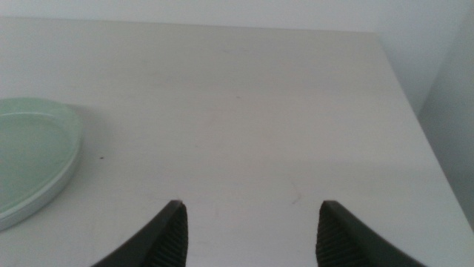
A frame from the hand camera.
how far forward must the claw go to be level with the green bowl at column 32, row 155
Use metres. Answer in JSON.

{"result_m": 0.218}

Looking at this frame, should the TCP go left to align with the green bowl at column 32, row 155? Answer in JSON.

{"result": true}

